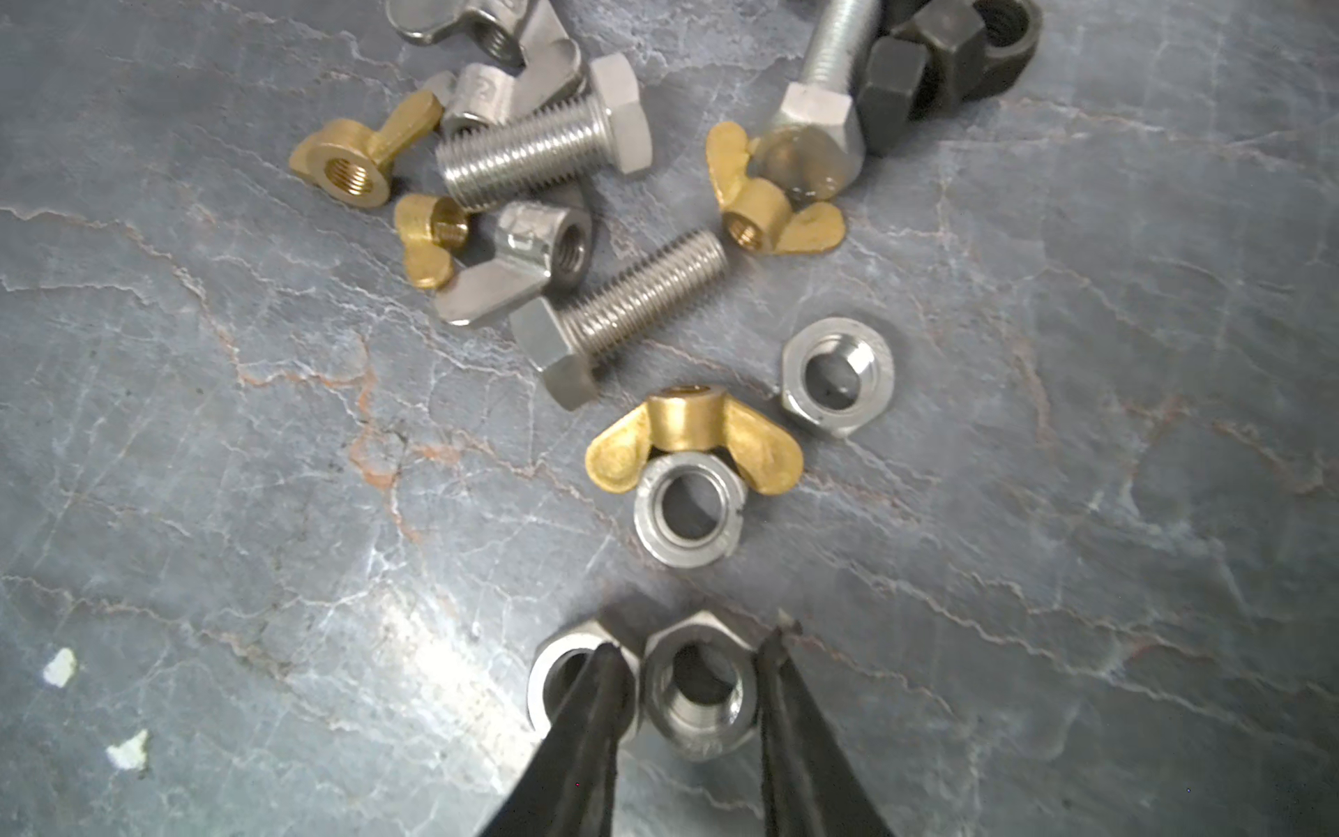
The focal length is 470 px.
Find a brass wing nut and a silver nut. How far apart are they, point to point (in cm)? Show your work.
Brass wing nut: at (685, 416), depth ≈ 10.0 cm
Silver nut: at (839, 338), depth ≈ 10.6 cm
Gap in the image plane ≈ 3.8 cm
Depth gap = 10.6 - 10.0 = 0.6 cm
Straight-line distance = sqrt(gap in the image plane^2 + depth gap^2) = sqrt(3.8^2 + 0.6^2) = 3.8 cm
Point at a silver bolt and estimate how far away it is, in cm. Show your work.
Location: (565, 338)
Opposite edges: (533, 365), (727, 265)
Size in pixels = sqrt((727 - 533)^2 + (365 - 265)^2) = 218 px
Actual size ≈ 4.9 cm
Depth = focal length * actual size / size in pixels = 470 * 4.9 / 218 = 10.6 cm
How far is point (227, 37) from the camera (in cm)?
15.3
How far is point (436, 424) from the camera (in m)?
0.12
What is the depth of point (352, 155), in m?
0.12
